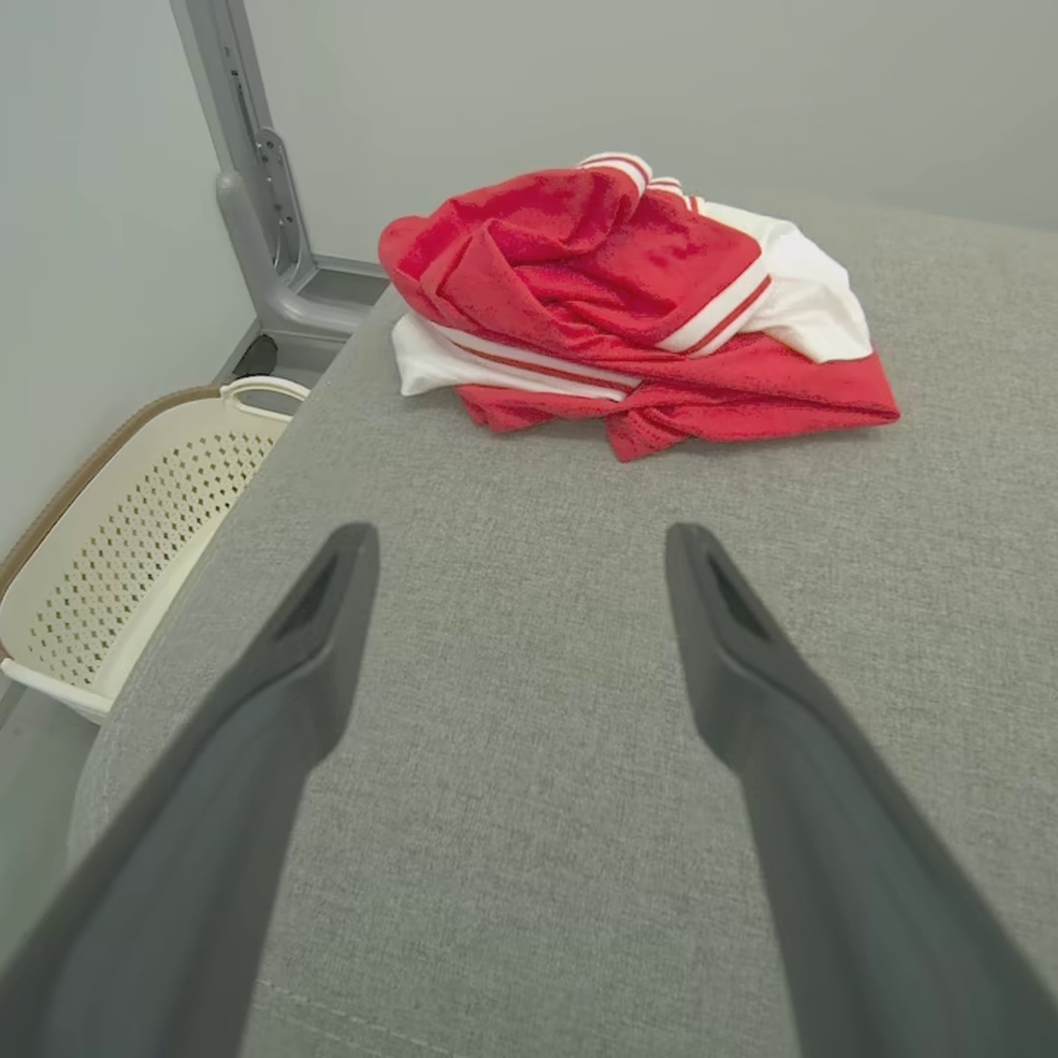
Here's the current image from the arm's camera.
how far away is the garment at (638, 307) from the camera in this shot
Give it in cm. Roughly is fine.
It's 30 cm away.
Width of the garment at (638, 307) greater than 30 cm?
No.
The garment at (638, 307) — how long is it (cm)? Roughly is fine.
21 cm, roughly.
